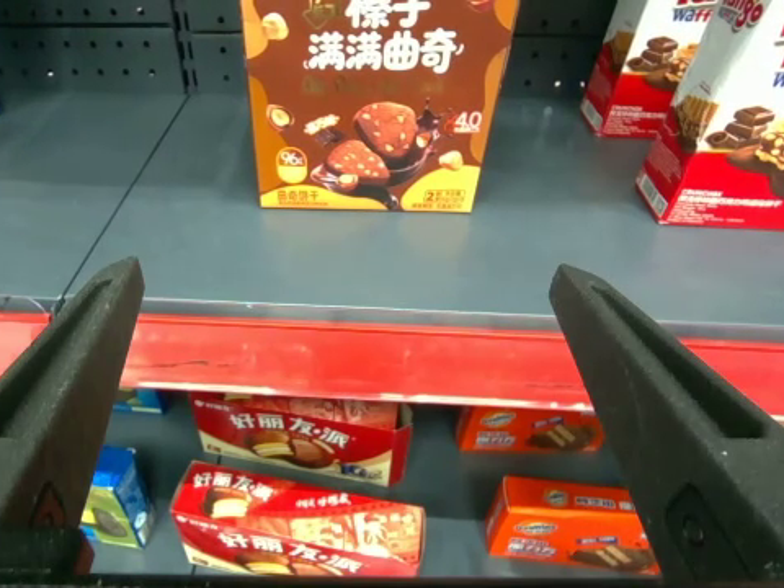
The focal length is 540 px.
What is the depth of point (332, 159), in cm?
32.3
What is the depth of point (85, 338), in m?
0.097
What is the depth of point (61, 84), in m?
0.529
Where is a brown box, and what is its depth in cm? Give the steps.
Position in the image: (374, 72)
Edges: (252, 106), (495, 106)
Size in the image = 495 - 252 = 243 px
Physical size ≈ 13.5 cm
Distance = focal length × physical size / size in the image = 540 × 13.5 / 243 = 30.0 cm
